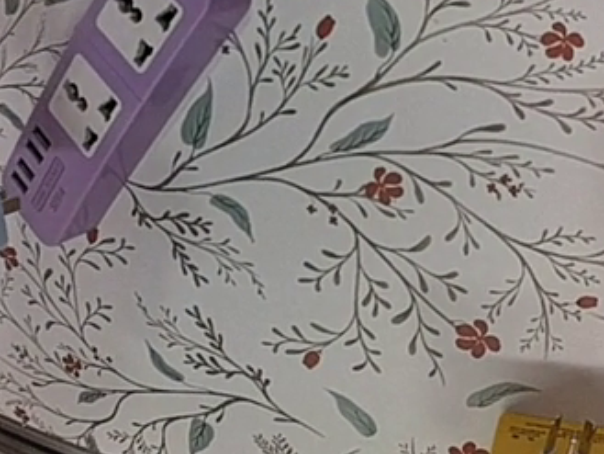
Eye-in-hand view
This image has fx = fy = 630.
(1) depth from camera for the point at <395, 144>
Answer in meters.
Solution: 0.239 m
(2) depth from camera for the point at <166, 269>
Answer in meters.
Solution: 0.307 m
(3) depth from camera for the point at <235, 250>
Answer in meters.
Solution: 0.286 m
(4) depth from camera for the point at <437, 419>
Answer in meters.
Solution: 0.269 m
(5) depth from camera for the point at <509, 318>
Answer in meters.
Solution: 0.241 m
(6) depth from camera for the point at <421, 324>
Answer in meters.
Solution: 0.258 m
